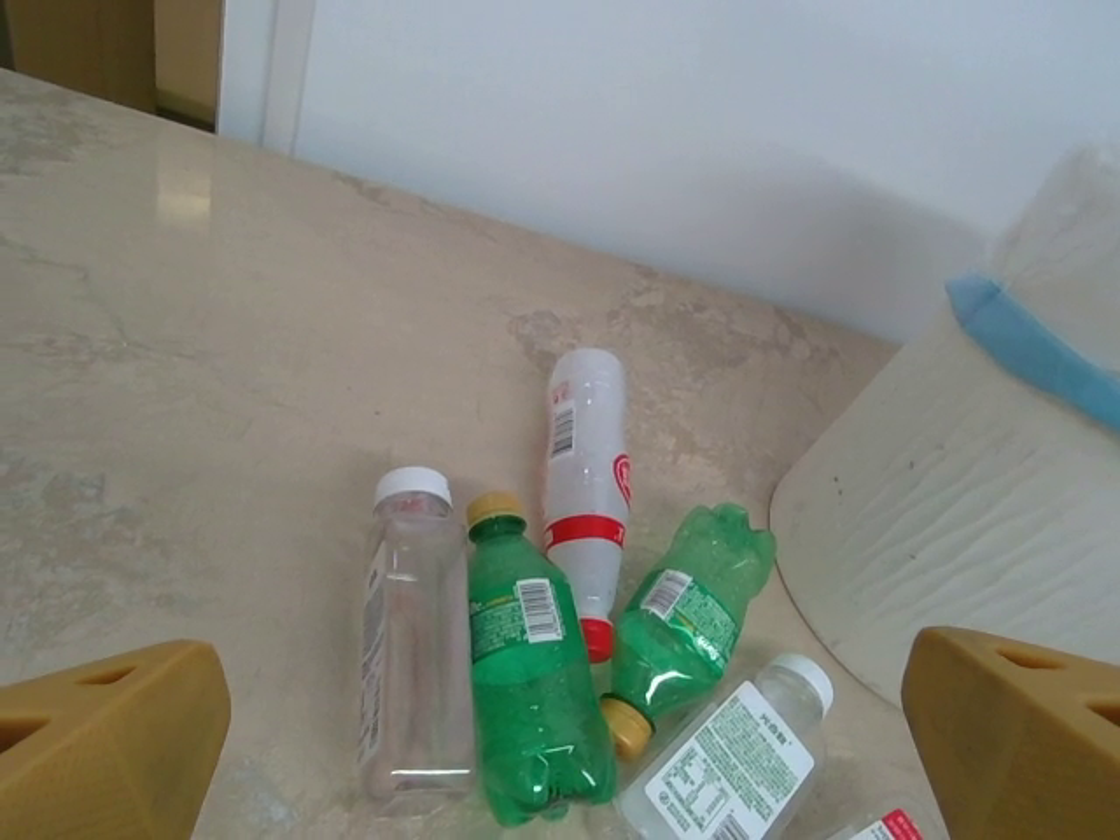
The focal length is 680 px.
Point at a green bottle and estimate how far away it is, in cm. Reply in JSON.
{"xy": [678, 630], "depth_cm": 35.9}
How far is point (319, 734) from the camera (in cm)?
30.9
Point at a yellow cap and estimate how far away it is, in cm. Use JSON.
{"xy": [632, 730], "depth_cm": 33.5}
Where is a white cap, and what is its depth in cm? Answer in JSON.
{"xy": [410, 480], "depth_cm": 35.5}
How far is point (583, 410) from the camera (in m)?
0.441
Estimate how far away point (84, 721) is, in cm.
6.9
